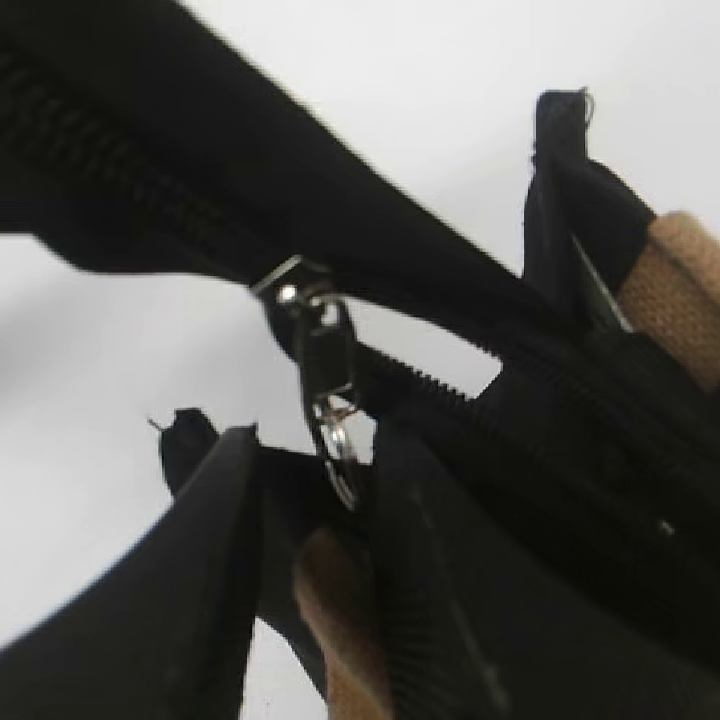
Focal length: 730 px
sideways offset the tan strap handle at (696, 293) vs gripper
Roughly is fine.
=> Should be 7 centimetres to the right.
